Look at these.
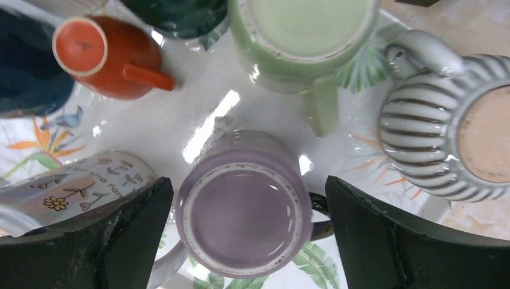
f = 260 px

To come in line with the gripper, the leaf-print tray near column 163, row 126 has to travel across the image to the right.
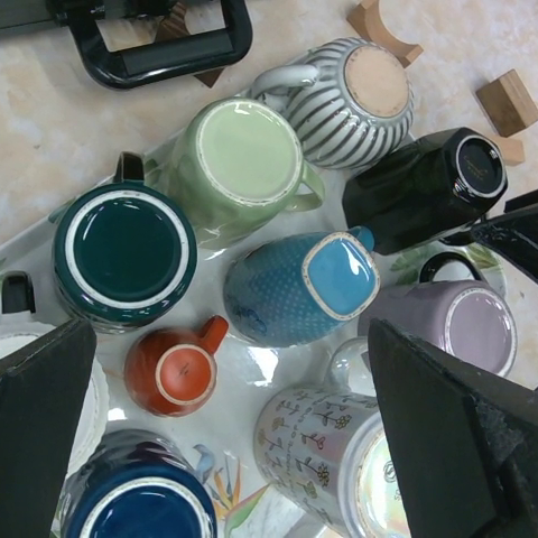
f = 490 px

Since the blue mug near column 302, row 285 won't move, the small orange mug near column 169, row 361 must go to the right in the image to meet it.
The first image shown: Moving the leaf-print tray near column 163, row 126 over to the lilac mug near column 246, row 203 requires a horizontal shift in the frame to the right.
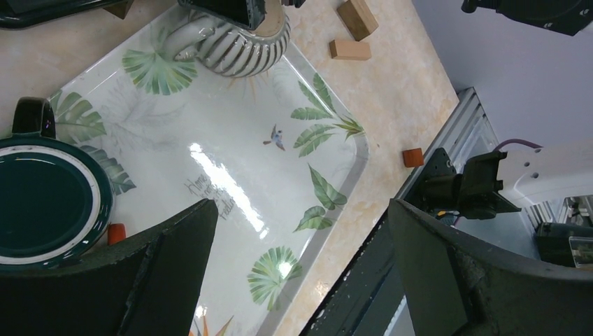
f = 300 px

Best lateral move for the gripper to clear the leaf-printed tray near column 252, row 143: right.
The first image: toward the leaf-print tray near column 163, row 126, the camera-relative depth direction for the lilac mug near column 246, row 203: farther
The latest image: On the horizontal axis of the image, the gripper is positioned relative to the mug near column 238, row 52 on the right.
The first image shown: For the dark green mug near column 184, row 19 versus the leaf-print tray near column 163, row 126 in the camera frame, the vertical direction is up.
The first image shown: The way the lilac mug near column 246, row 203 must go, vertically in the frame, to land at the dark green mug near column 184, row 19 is up.
